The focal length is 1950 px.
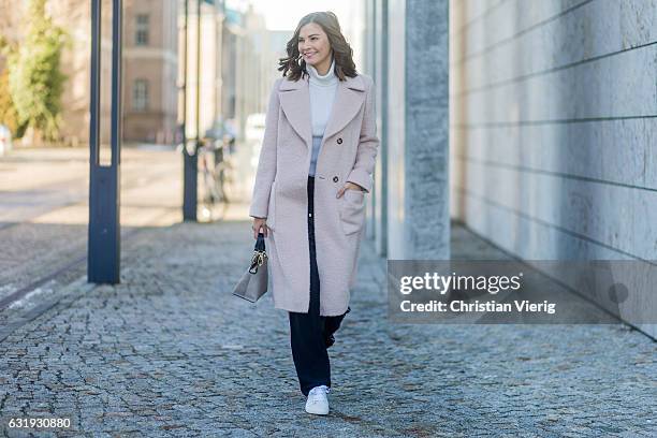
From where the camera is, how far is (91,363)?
10213 millimetres

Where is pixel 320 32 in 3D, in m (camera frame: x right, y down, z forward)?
(-0.03, -0.80, 8.35)

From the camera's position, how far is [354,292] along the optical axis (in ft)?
49.5

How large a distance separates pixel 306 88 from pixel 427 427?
1566mm

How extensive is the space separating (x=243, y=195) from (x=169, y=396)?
92.6 feet

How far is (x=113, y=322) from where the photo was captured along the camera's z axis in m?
12.5

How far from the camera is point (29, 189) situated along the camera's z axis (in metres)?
37.6

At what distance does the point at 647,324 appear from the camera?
39.4ft

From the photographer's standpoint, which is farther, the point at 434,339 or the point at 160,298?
the point at 160,298

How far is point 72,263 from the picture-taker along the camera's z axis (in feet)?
59.0

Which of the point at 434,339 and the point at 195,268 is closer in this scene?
the point at 434,339

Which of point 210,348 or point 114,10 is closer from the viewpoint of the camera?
point 210,348

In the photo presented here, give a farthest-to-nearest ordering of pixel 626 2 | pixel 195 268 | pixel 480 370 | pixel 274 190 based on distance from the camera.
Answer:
pixel 195 268 > pixel 626 2 > pixel 480 370 > pixel 274 190

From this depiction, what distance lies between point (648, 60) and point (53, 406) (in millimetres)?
4912

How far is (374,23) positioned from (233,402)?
1265cm

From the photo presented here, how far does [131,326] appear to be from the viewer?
40.2ft

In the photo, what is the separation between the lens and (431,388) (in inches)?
376

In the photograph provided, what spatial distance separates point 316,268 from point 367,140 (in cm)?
65

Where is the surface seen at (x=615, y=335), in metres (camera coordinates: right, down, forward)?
(1.80, 0.73, 12.19)

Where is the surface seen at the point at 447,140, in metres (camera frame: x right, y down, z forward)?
(0.85, -0.57, 13.98)

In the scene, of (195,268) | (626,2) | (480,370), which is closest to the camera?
(480,370)

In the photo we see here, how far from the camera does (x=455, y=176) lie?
28.7 meters

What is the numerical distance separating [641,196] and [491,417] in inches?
159
